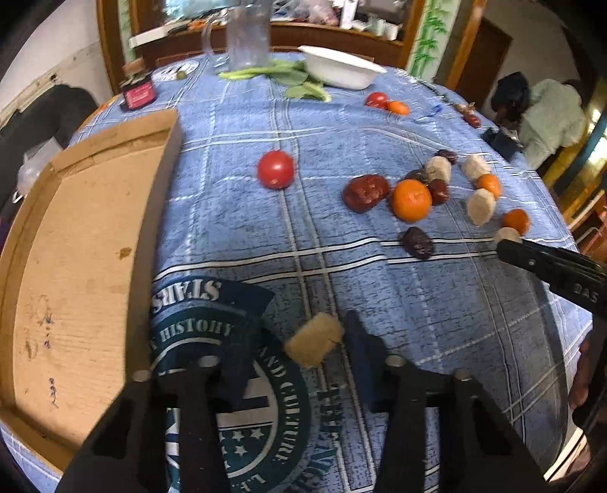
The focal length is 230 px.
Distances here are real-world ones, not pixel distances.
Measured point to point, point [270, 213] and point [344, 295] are 8 cm apart.
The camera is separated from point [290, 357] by 11 cm.
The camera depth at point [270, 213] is 16 cm.
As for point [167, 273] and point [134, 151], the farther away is point [134, 151].
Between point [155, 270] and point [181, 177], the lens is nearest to point [155, 270].
